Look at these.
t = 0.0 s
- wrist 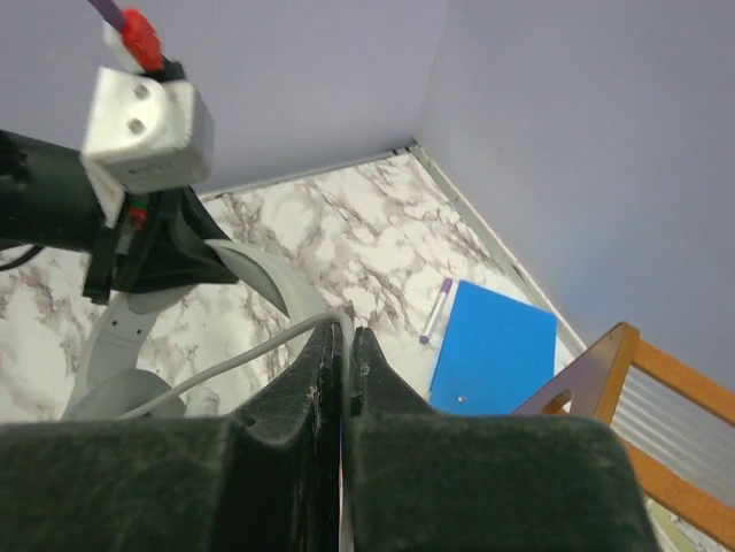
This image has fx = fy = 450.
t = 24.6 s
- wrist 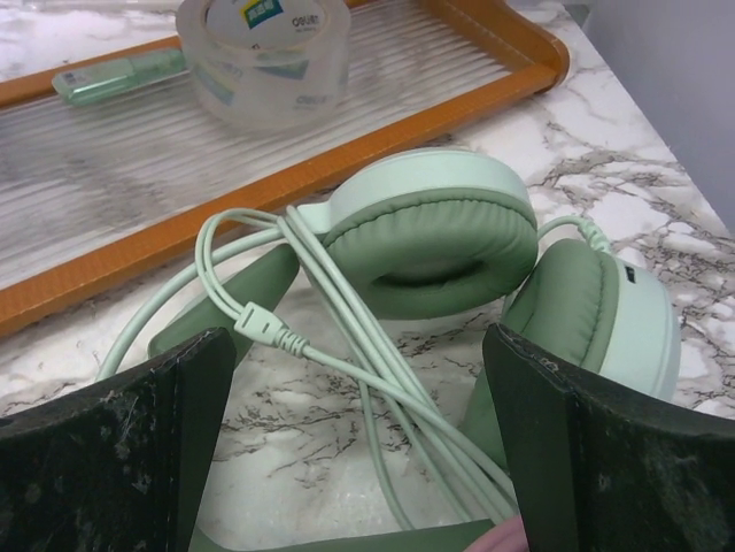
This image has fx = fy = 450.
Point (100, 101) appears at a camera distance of 32.3 cm.
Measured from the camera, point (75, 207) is 27.2 cm away.
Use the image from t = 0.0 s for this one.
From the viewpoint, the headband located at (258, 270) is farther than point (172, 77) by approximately 8.6 cm.
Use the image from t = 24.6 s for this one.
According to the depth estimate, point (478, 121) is 34.9 cm from the camera.
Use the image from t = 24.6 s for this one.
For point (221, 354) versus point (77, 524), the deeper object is point (221, 354).
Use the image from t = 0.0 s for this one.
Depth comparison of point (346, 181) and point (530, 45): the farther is point (346, 181).
